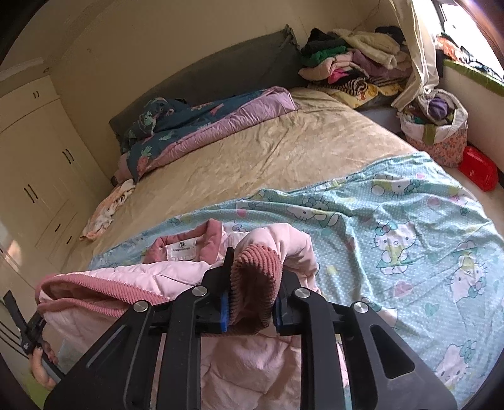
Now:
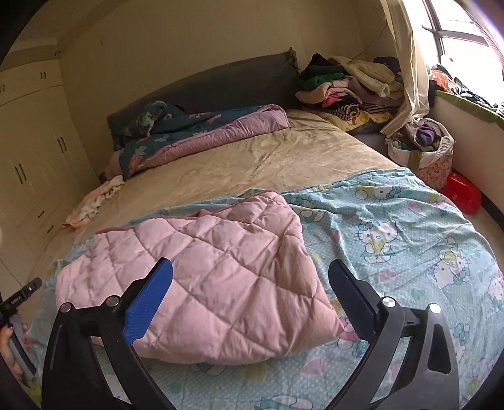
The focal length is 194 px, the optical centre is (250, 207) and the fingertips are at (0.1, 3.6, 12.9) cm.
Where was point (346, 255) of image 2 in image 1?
[361, 267]
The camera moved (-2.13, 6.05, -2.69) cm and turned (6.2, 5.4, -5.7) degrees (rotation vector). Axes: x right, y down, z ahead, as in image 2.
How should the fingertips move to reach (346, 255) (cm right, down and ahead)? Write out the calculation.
In image 1: (361, 267)
Lens distortion: too large to triangulate
Depth by eye ≈ 29.5 cm
Right of the camera ≈ 16.4 cm
Down from the camera ≈ 8.3 cm
From the fingertips = (right, down, depth) - fingertips = (16.4, 8.3, 29.5) - (0.1, 3.6, 12.9) = (16.3, 4.7, 16.6) cm
Would closing now pinch that exact spot? no
